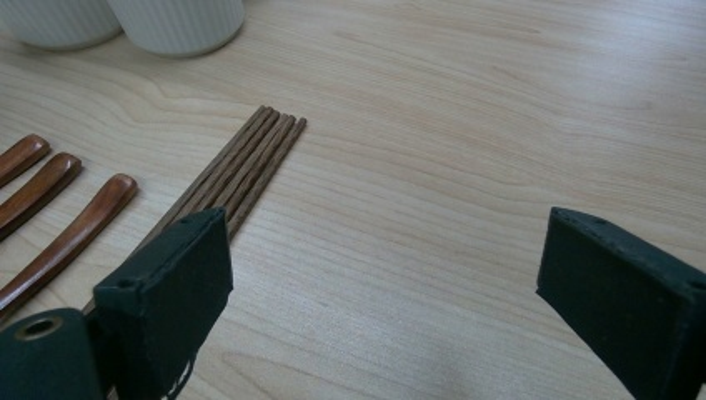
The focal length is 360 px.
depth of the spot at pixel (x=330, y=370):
5 in
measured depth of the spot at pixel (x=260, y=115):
8 in
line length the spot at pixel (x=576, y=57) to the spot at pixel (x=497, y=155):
5 in
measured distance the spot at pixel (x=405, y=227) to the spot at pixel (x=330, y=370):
3 in
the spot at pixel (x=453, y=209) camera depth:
7 in
